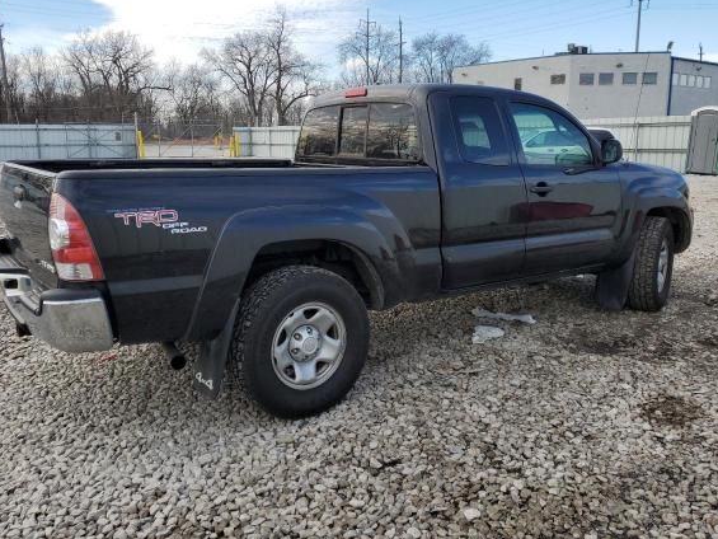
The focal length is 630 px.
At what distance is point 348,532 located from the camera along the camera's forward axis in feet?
8.57

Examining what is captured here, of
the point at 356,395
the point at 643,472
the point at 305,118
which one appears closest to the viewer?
the point at 643,472

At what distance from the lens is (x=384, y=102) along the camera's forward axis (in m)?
4.32

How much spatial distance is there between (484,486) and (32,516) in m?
1.98

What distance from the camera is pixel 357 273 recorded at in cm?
396

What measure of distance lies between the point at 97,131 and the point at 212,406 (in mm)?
35596

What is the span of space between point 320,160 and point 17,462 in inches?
114

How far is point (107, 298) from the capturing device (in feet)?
9.58

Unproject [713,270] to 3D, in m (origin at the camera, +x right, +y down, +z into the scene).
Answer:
(4.14, 0.01, 7.41)

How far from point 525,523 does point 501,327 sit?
261 cm

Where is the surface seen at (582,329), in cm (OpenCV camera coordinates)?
(181, 49, 514)

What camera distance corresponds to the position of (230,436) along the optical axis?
11.1ft

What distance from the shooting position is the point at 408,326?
17.0 feet

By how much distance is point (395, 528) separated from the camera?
2636mm

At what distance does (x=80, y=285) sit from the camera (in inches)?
113

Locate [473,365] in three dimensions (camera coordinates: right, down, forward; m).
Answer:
(0.78, 0.66, 4.36)

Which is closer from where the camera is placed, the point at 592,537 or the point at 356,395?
the point at 592,537

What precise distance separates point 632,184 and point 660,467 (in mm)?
2786

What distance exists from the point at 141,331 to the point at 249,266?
61 cm

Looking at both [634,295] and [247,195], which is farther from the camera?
[634,295]

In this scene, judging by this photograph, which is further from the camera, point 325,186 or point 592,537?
point 325,186

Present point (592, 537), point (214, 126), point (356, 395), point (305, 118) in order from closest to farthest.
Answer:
point (592, 537) → point (356, 395) → point (305, 118) → point (214, 126)

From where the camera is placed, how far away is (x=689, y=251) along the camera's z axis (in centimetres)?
861
